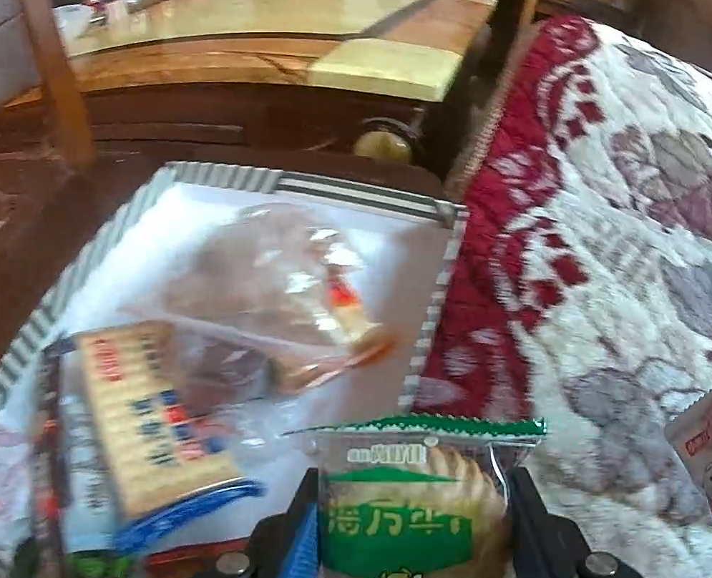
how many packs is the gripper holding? just one
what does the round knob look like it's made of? it looks like it's made of wood.
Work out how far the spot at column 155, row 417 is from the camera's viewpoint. 18 centimeters.
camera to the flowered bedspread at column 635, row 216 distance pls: 37 centimeters.
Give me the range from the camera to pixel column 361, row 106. 54 centimeters.
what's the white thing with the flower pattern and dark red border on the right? a quilted bedspread
